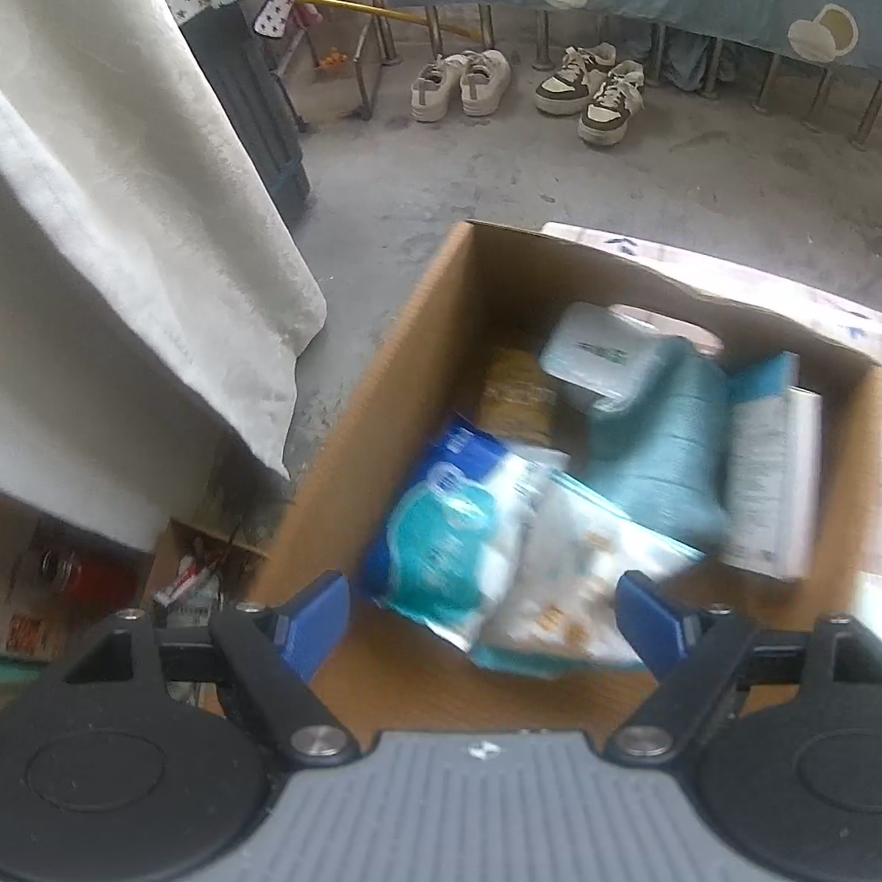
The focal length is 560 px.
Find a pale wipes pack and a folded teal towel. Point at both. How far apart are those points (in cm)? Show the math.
Pale wipes pack: at (595, 356), depth ≈ 34.5 cm
Folded teal towel: at (654, 452), depth ≈ 30.3 cm
Gap across the image ≈ 6.6 cm
Depth gap = 34.5 - 30.3 = 4.2 cm
Straight-line distance = √(gap across the image² + depth gap²) = √(6.6² + 4.2²) = 7.8 cm
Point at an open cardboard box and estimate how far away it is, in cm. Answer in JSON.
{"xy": [404, 364], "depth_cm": 32.4}
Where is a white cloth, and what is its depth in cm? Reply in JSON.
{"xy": [73, 246], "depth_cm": 39.5}
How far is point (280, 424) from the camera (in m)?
0.901
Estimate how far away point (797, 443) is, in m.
0.277
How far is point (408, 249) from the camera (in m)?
1.047
